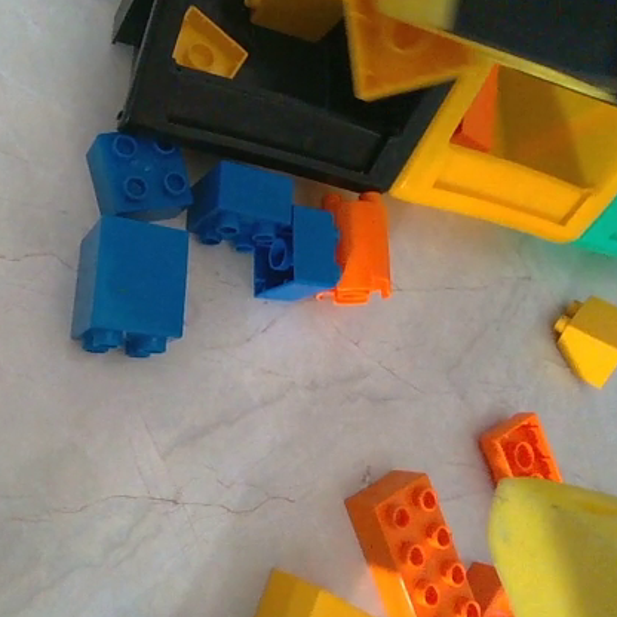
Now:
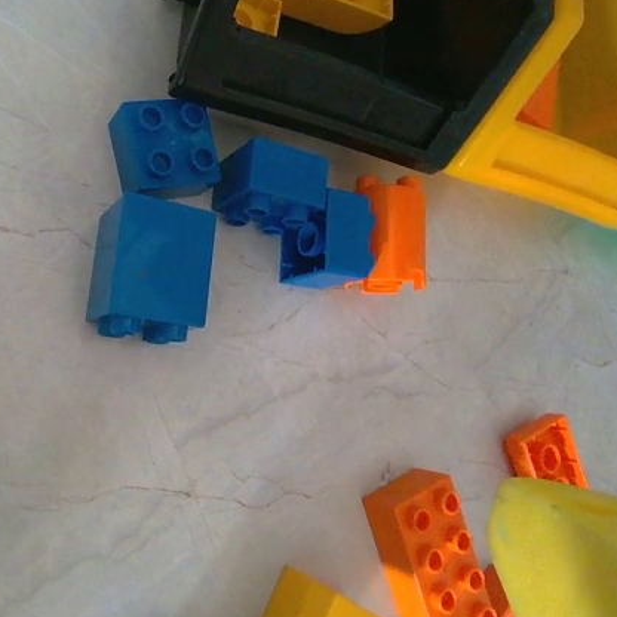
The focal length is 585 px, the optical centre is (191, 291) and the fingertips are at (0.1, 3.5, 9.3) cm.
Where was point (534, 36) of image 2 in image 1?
[453, 69]
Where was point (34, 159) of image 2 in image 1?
[17, 190]
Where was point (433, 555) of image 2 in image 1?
[414, 551]
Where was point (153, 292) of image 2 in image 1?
[132, 307]
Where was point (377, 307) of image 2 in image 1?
[349, 317]
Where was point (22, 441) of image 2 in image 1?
[14, 454]
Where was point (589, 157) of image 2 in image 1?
[525, 176]
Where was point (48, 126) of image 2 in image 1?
[29, 159]
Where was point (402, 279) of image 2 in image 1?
[369, 288]
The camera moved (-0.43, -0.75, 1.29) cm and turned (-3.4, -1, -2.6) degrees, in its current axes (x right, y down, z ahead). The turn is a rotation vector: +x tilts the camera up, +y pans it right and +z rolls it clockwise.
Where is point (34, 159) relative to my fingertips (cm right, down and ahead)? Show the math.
Match in image 1: (17, 190)
Lens distortion: small
Without the rotation = (17, 190) rotated by (3.4, 1, 2.6) degrees = (32, 147)
Disparity in y = 147 - 159 = -12 px
Pixels from centre = 147 - 291 = -144 px
Depth = (focal length * move down - pixels from centre * move ahead) / disparity = (585 * (-0.75) - (-144) * 1.29) / (-12) = (-438.75 - (-185.76)) / (-12) = -252.99 / (-12) = 21.1 cm
Right of the camera = (x - centre x) * depth / focal length = (34 - 191) * 21.1 / 585 = -5.7 cm
Down from the camera = (y - centre y) * depth / focal length = (159 - 291) * 21.1 / 585 = -4.8 cm
From the fingertips = (right, down, depth) - fingertips = (-5.7, -4.8, 21.1) - (0.1, 3.5, 9.3) = (-5.8, -8.3, 11.8) cm
Between the fingers? no
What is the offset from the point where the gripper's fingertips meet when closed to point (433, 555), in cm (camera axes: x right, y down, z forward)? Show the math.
Match in image 1: (414, 551)
Lens distortion: small
Without the rotation = (414, 551) rotated by (3.4, 1, 2.6) degrees = (409, 522)
Disparity in y = 522 - 555 = -33 px
Pixels from centre = 522 - 291 = 231 px
Depth = (focal length * move down - pixels from centre * move ahead) / disparity = (585 * (-0.75) - 231 * 1.29) / (-33) = (-438.75 - 297.99) / (-33) = -736.74 / (-33) = 22.3 cm
Right of the camera ≈ 9.3 cm
Down from the camera ≈ 10.2 cm
From the fingertips = (right, down, depth) - fingertips = (9.3, 10.2, 22.3) - (0.1, 3.5, 9.3) = (9.2, 6.7, 13.0) cm
Between the fingers? no
